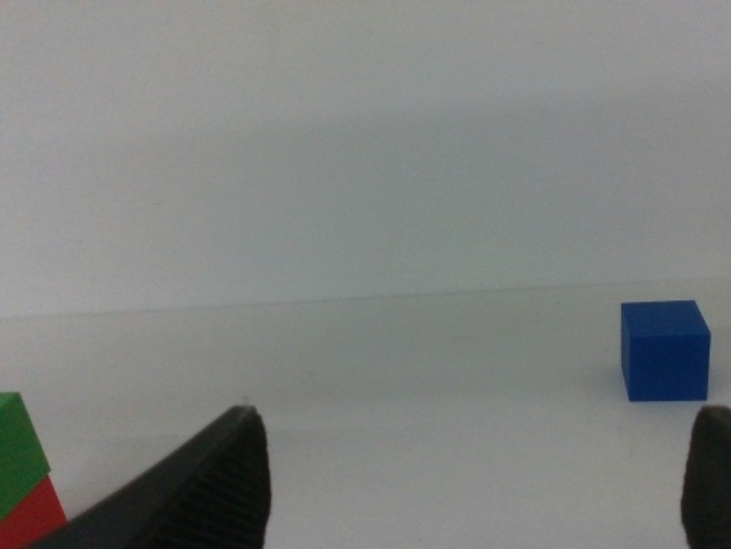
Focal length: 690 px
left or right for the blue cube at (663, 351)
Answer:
Right
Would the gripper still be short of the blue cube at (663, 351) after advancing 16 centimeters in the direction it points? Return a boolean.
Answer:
True
